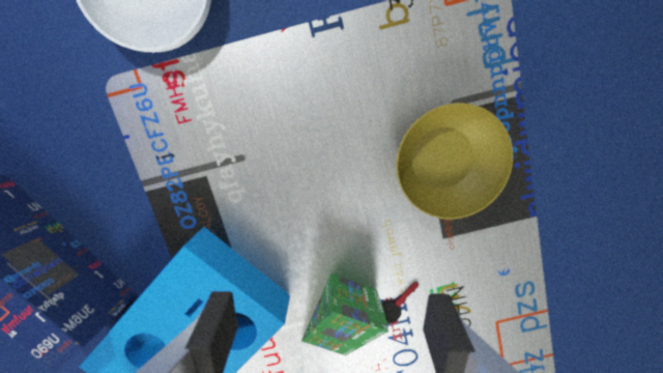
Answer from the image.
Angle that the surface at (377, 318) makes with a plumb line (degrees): 0 degrees
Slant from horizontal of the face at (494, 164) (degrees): 55 degrees
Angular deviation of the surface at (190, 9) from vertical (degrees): 90 degrees
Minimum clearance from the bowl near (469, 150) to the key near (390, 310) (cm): 8.3 centimeters
